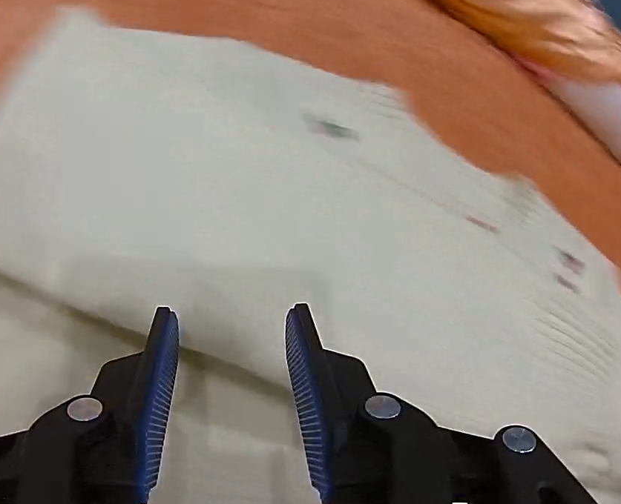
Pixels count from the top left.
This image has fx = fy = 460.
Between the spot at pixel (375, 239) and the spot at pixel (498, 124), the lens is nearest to the spot at pixel (375, 239).
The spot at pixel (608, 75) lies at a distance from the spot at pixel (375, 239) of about 62.9 cm.
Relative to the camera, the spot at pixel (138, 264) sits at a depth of 15.5 cm.
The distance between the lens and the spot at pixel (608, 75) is 57.8 cm.
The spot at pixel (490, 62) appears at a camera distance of 55.0 cm.
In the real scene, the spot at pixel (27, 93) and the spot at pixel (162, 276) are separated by 10.3 cm, point to point.
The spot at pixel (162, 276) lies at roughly 15.8 cm from the camera.
